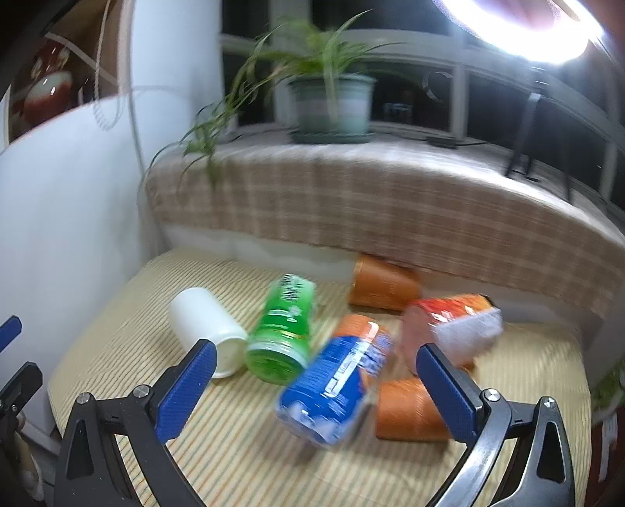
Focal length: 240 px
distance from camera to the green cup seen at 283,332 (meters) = 0.222
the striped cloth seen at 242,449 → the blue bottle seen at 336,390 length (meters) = 0.118
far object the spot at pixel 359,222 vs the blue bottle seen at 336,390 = spot at pixel 359,222
